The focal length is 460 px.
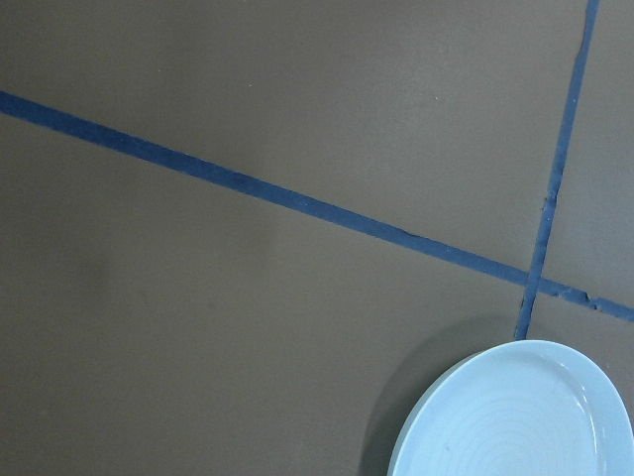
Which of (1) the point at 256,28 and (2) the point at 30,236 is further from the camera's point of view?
(1) the point at 256,28

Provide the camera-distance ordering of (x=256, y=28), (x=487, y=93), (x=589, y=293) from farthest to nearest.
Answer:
1. (x=589, y=293)
2. (x=487, y=93)
3. (x=256, y=28)

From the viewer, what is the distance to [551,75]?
0.313 m

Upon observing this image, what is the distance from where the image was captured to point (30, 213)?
8.59 inches

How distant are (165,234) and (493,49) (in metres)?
0.236

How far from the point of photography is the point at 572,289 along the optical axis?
1.043 feet

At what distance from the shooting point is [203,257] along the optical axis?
24.2 cm

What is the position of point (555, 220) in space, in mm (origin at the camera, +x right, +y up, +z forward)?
(162, 14, 314)

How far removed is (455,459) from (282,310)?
0.474 feet

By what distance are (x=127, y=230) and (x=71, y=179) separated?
3.5 centimetres

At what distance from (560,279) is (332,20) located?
0.225 meters

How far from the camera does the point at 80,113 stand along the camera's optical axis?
0.226 metres

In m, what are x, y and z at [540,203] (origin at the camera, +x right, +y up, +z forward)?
(0.150, 0.025, 0.309)

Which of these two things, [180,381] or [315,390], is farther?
[315,390]

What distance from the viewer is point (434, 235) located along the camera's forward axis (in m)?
0.284

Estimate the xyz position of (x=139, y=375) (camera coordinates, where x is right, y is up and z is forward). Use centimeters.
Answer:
(-9.0, -6.8, 23.2)

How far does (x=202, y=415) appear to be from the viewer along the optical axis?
24.1cm

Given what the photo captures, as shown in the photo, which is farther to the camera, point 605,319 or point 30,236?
point 605,319

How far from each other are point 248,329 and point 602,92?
0.296m

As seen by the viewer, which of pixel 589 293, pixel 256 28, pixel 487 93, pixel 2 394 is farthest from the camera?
pixel 589 293

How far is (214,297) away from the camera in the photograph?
0.244m

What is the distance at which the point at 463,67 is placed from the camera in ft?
0.958
